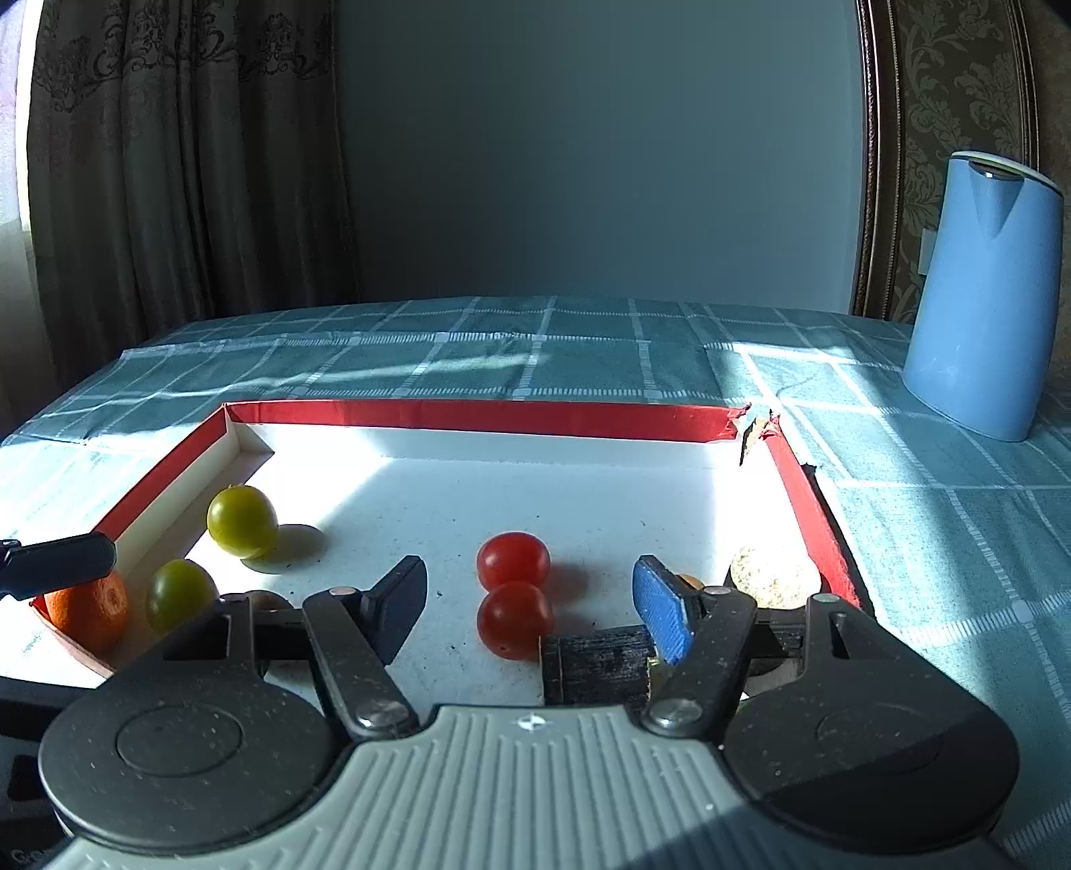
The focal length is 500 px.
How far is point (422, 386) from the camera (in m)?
0.371
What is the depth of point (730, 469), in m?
0.253
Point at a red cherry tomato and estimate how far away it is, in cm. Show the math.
Position in the image: (515, 614)
Opposite edges: (476, 620), (553, 620)
Apparent size = 553 - 476 = 77 px
Real size ≈ 2.6 cm
Distance = focal length * real size / apparent size = 500 * 2.6 / 77 = 16.9 cm
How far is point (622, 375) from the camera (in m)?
0.373
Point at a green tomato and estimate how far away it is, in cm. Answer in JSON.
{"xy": [243, 524], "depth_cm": 19.5}
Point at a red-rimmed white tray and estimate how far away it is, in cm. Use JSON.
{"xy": [366, 484], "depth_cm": 25.8}
